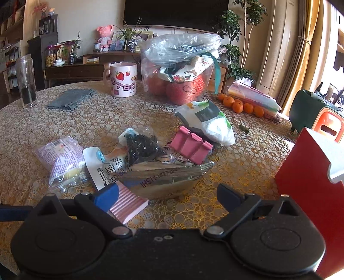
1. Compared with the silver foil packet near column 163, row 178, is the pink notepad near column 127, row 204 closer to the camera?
no
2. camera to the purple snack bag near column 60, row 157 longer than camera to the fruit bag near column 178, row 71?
no
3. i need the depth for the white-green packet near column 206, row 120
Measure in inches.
10.4 inches
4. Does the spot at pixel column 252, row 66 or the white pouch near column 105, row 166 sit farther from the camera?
the spot at pixel column 252, row 66
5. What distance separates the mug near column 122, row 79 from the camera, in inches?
16.0 inches
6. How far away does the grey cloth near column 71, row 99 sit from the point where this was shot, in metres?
0.394 metres
